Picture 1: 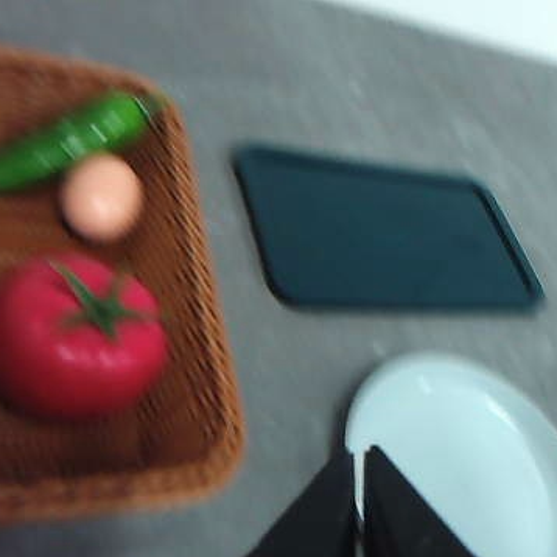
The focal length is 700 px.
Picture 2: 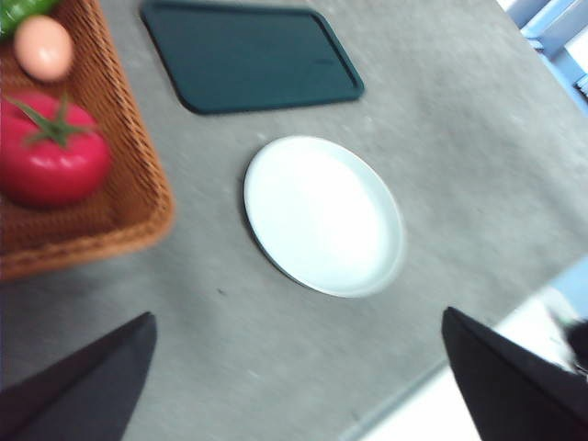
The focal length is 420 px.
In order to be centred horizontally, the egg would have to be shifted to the right.
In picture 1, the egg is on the left.
